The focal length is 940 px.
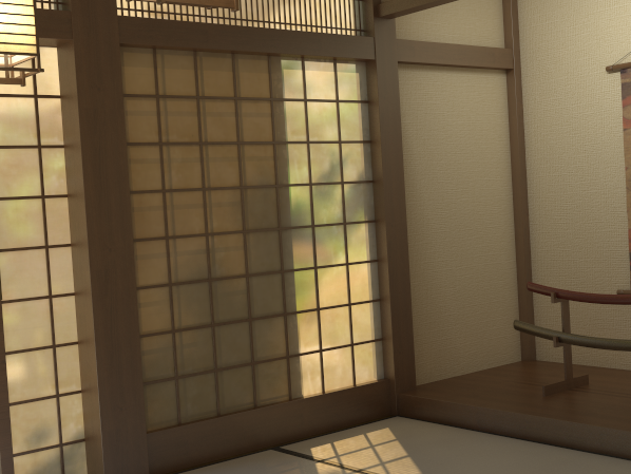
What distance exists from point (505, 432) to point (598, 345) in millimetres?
762

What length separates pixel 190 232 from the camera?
198 inches

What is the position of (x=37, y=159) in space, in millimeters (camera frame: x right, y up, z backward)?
(-1382, 383, -4593)

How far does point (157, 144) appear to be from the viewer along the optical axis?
4.91m

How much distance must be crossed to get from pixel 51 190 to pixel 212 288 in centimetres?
104

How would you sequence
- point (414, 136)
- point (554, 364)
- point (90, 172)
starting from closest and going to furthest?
point (90, 172)
point (414, 136)
point (554, 364)

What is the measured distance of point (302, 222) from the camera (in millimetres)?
5550

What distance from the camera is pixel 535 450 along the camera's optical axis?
492 cm

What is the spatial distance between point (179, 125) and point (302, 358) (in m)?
1.56

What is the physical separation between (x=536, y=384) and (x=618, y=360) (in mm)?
738

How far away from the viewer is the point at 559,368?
645 centimetres

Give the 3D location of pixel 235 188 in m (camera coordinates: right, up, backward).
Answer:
(-0.45, 0.27, -5.23)

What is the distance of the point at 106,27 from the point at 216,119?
0.83 meters

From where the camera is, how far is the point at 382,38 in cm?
587

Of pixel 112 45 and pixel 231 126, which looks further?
pixel 231 126

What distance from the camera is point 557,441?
5.03 meters

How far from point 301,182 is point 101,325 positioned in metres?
1.57

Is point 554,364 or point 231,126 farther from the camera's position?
point 554,364

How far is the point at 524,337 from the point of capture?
6803mm

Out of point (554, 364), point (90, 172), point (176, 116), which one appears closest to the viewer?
point (90, 172)

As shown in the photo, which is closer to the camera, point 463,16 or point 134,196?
point 134,196

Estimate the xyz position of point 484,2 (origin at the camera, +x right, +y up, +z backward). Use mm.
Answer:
(1182, 1640, -6633)

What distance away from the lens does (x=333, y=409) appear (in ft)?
18.5
